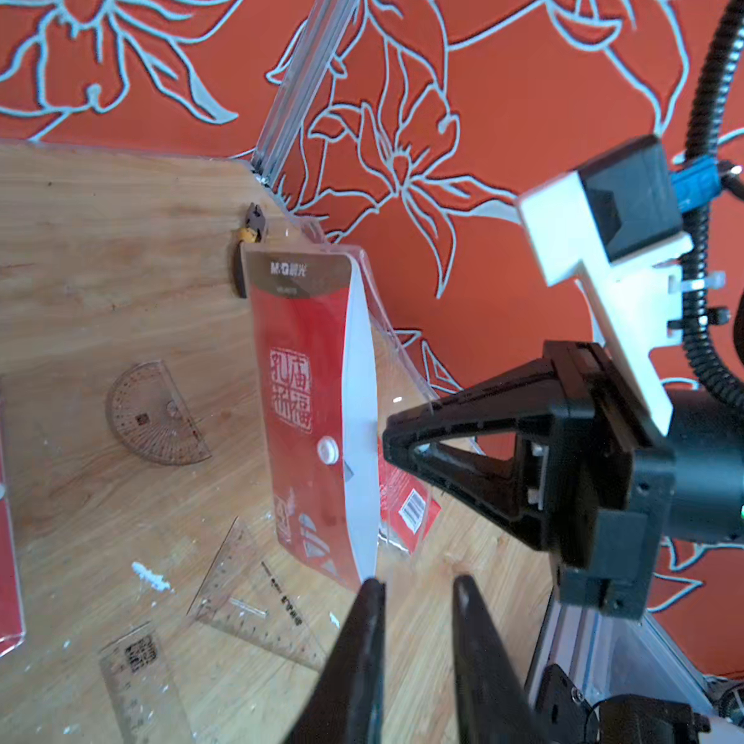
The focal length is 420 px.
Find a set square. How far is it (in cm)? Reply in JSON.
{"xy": [258, 606], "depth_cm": 31.2}
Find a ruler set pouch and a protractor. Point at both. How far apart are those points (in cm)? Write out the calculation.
Ruler set pouch: at (309, 410), depth ≈ 17.9 cm
Protractor: at (157, 417), depth ≈ 34.5 cm
Gap across the image ≈ 17.1 cm
Depth gap = 34.5 - 17.9 = 16.6 cm
Total distance = √(gap across the image² + depth gap²) = √(17.1² + 16.6²) = 23.8 cm
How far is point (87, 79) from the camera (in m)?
0.44
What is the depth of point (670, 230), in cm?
12.7
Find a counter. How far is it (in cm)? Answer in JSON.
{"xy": [26, 258], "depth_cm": 35.5}
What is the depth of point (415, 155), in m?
0.59
